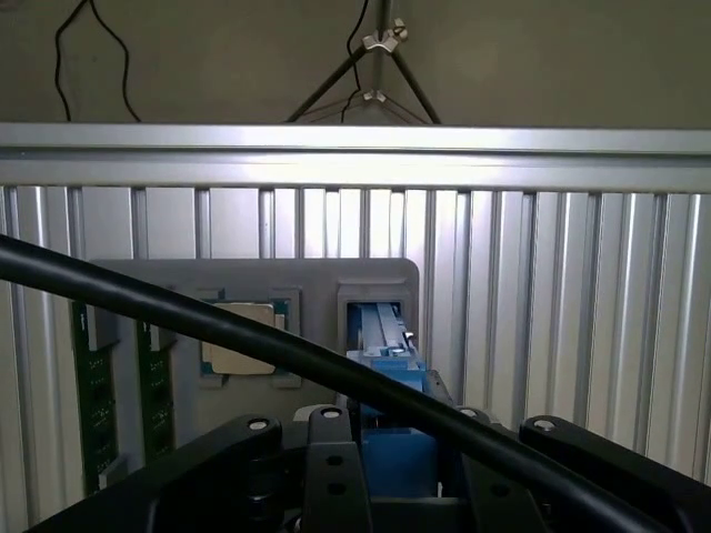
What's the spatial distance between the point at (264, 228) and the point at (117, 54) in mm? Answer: ~1115mm.
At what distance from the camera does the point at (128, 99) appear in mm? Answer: ~1095mm.
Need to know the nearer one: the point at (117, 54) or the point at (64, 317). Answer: The point at (64, 317).
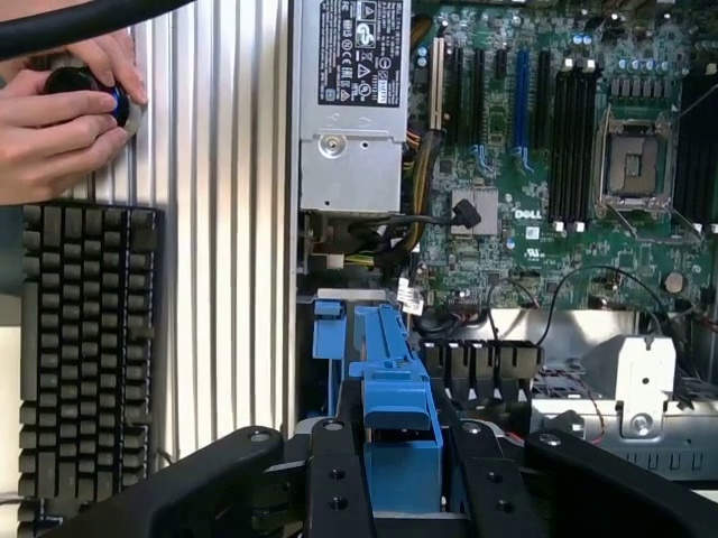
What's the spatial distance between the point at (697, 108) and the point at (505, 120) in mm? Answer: ~186mm.
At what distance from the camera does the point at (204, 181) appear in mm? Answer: ~439mm.
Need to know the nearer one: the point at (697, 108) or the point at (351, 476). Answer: The point at (351, 476).
